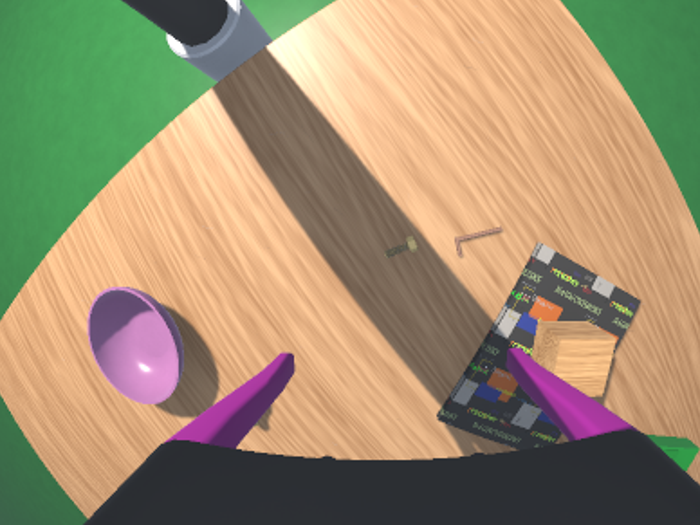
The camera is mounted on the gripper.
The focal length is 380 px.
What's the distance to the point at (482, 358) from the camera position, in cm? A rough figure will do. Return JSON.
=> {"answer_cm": 34}
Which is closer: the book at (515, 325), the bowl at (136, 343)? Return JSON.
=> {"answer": "book"}
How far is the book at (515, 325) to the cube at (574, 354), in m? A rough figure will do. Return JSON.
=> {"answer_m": 0.07}
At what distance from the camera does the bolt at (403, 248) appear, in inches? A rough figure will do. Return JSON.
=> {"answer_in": 13}
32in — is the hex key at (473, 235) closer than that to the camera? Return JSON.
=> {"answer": true}
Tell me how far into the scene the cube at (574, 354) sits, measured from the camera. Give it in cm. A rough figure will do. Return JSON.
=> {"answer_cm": 27}
